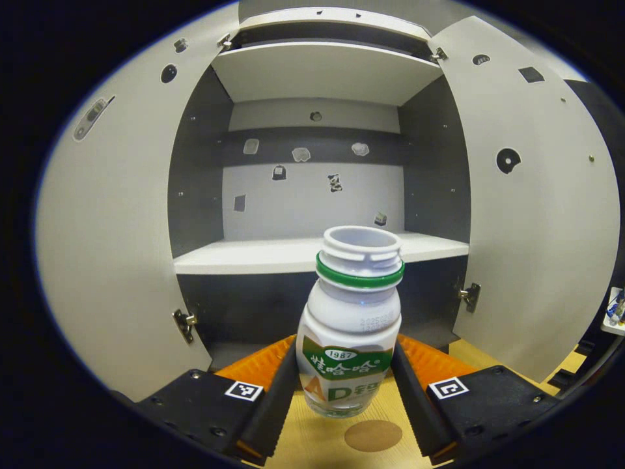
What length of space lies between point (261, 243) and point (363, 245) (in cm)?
36.0

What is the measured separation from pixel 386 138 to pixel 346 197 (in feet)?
0.778

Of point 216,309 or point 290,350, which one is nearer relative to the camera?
point 290,350

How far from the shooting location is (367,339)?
0.080m

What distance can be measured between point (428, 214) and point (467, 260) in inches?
7.02

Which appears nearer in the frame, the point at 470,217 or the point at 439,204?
the point at 470,217

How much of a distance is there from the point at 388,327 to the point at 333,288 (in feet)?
0.119

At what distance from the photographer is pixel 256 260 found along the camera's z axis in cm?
27.8

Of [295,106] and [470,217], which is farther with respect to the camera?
[295,106]

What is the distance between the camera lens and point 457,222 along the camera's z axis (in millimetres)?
329

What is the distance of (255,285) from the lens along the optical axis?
1.643 feet

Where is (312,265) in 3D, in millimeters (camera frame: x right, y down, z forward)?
(0, 45, 268)

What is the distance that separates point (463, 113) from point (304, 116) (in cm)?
40.4

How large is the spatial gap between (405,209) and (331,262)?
21.07 inches

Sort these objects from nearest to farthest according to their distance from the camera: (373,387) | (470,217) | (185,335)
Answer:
(373,387) → (185,335) → (470,217)

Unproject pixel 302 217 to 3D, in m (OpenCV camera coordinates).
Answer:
(-0.027, -0.051, 0.541)

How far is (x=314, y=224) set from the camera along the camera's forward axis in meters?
0.547

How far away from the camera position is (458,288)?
313 mm

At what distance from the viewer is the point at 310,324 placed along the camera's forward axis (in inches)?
3.62

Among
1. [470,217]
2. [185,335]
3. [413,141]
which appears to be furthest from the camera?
[413,141]

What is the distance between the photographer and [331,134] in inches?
19.86

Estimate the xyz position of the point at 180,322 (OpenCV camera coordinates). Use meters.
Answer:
(-0.195, 0.138, 0.229)

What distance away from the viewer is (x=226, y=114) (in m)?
0.440
